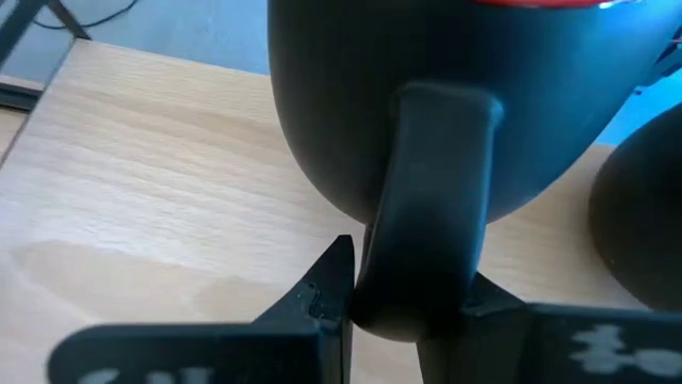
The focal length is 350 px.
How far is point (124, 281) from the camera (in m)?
0.160
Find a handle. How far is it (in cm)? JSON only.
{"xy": [420, 257], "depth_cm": 6.3}
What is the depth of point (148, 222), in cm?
17.0
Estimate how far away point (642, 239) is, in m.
0.141
